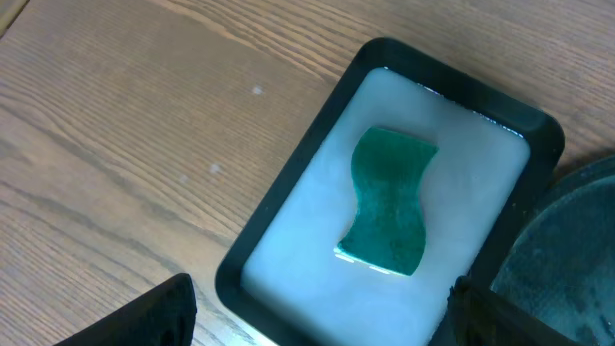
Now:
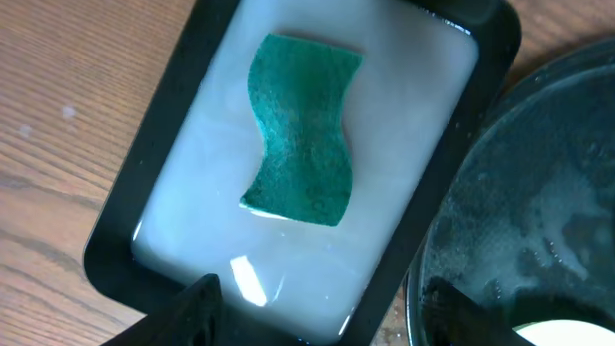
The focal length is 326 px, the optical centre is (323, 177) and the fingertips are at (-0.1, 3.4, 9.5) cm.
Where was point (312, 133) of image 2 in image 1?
[397, 199]
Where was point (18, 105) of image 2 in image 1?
[182, 160]
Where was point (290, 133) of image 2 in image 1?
[380, 198]
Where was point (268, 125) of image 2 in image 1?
[363, 191]
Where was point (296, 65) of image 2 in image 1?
[389, 149]
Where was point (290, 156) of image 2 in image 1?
[379, 215]
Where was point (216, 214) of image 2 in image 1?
[311, 256]
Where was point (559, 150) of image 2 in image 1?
[608, 236]
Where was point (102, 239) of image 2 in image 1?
[228, 263]
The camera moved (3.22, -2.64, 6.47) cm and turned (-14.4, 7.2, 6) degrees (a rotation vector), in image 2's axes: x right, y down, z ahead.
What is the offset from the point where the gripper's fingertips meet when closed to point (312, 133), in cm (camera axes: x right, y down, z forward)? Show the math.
In image 1: (397, 199)
Lens distortion: small
Without the rotation = (397, 199) rotated by (14.4, -7.2, -6) degrees = (353, 111)
Shift in x = 353 - 312 = 41 px
Pixels from centre = 353 - 323 = 30 px
Depth = (focal length * move right - pixels from centre * move ahead) / shift = (326 * 3.22 - 30 * 6.47) / 41 = (1049.72 - 194.1) / 41 = 855.62 / 41 = 20.9 cm
Right of the camera = (x - centre x) * depth / focal length = (312 - 323) * 20.9 / 326 = -0.7 cm
Down from the camera = (y - centre y) * depth / focal length = (133 - 177) * 20.9 / 326 = -2.8 cm
Offset = (right, down, depth) - fingertips = (-0.7, -2.8, 20.9) - (-0.1, 3.4, 9.5) = (-0.6, -6.2, 11.4) cm
Is that point where the fingertips would close? no
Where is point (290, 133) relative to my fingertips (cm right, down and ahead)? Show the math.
In image 1: (380, 198)
Lens distortion: small
Without the rotation = (380, 198) rotated by (14.4, -7.2, -6) degrees = (337, 112)
Shift in x = 337 - 290 = 47 px
Pixels from centre = 337 - 323 = 14 px
Depth = (focal length * move right - pixels from centre * move ahead) / shift = (326 * 3.22 - 14 * 6.47) / 47 = (1049.72 - 90.58) / 47 = 959.14 / 47 = 20.4 cm
Right of the camera = (x - centre x) * depth / focal length = (290 - 323) * 20.4 / 326 = -2.1 cm
Down from the camera = (y - centre y) * depth / focal length = (133 - 177) * 20.4 / 326 = -2.8 cm
Offset = (right, down, depth) - fingertips = (-2.1, -2.8, 20.4) - (-0.1, 3.4, 9.5) = (-2.0, -6.2, 10.9) cm
Is that point where the fingertips would close? no
